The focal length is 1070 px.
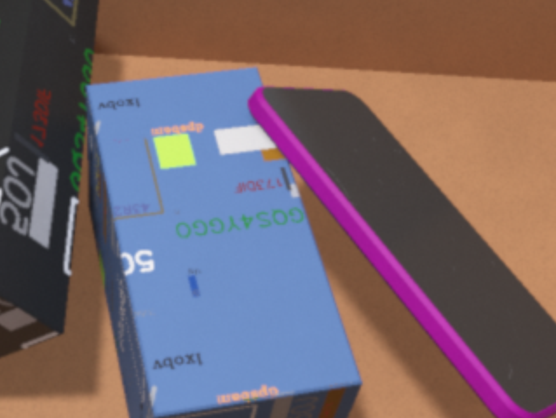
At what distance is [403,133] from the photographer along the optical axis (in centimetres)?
49.5

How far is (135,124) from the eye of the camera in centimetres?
37.8

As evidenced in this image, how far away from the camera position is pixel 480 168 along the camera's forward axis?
48.9 cm

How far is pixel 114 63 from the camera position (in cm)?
49.8

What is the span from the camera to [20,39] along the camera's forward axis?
392 mm

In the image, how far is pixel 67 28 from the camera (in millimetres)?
417

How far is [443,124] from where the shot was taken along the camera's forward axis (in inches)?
19.75

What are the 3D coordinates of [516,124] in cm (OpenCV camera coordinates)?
(11.0, -3.9, 50.7)

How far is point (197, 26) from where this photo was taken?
48.9 cm
